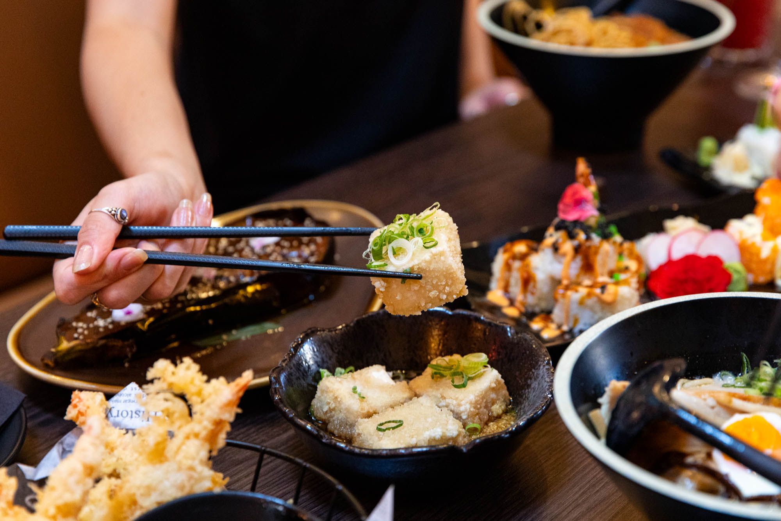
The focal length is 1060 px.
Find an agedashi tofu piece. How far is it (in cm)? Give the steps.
Position in the image: (409, 427)
Endpoints: (355, 430), (462, 425)
Apparent size = sqrt((462 - 355)**2 + (430 - 425)**2) = 107 px
Physical size ~ 5.3 cm
Depth = focal length * physical size / apparent size = 1060 * 5.3 / 107 = 52.5 cm
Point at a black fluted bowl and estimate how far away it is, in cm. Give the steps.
Position in the image: (413, 355)
Endpoints: (272, 390), (551, 376)
Apparent size = sqrt((551 - 272)**2 + (390 - 376)**2) = 279 px
Physical size ~ 15.0 cm
Depth = focal length * physical size / apparent size = 1060 * 15.0 / 279 = 57.0 cm
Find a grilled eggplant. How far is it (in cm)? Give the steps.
Position in the image: (201, 298)
Endpoints: (44, 364), (332, 242)
Apparent size = sqrt((332 - 44)**2 + (364 - 242)**2) = 313 px
Physical size ~ 19.4 cm
Depth = focal length * physical size / apparent size = 1060 * 19.4 / 313 = 65.7 cm
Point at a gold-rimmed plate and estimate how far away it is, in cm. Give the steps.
Position in the image: (229, 353)
Endpoints: (22, 368), (363, 278)
Apparent size = sqrt((363 - 22)**2 + (368 - 278)**2) = 353 px
Physical size ~ 21.7 cm
Depth = focal length * physical size / apparent size = 1060 * 21.7 / 353 = 65.2 cm
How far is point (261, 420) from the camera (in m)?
0.59
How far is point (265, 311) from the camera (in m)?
0.68
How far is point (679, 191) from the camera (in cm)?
85.1
